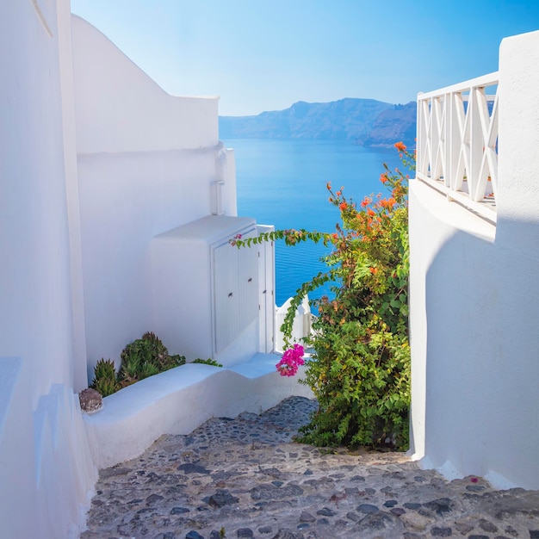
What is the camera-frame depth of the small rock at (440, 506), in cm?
340.8
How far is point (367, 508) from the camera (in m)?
3.722
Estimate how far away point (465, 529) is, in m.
3.111
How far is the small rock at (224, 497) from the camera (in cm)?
425.4
